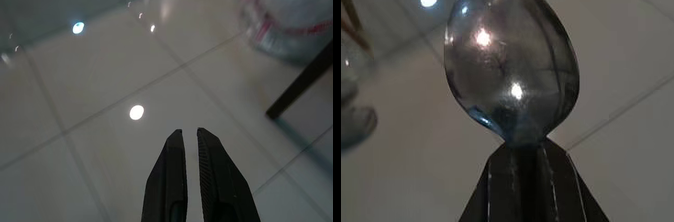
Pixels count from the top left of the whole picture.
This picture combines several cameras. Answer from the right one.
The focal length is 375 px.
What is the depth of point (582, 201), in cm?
7.8
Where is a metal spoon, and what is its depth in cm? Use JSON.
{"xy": [510, 59], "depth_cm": 10.4}
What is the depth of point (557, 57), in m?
0.11
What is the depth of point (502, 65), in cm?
10.3
